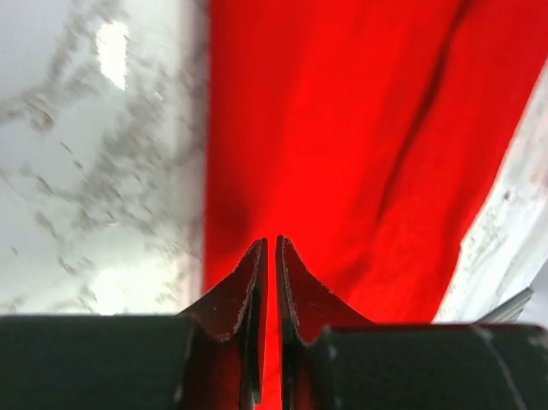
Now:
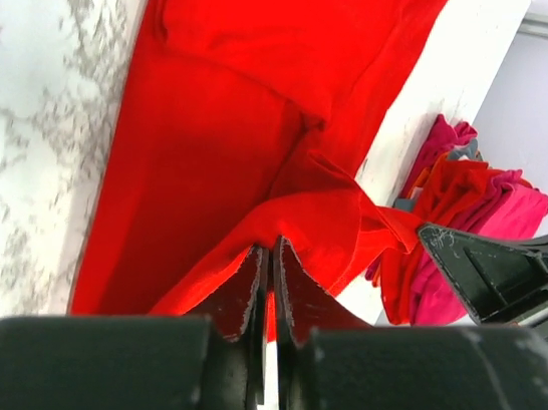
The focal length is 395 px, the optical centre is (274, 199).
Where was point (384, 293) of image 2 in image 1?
out of view
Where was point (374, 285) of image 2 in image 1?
out of view
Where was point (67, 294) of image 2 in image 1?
[188, 111]
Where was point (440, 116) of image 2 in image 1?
out of view
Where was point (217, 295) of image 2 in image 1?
on the gripper
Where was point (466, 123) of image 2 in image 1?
out of view
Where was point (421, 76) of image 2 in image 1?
out of view
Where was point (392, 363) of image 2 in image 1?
on the gripper
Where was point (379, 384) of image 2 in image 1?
on the gripper
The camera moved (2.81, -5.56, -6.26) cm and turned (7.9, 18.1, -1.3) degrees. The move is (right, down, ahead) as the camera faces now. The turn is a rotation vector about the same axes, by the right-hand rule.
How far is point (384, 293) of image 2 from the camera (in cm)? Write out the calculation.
In image 1: out of view, so can't triangulate
Estimated depth: about 51.1 cm
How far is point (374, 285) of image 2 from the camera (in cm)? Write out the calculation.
In image 1: out of view, so can't triangulate
Estimated depth: about 55.3 cm
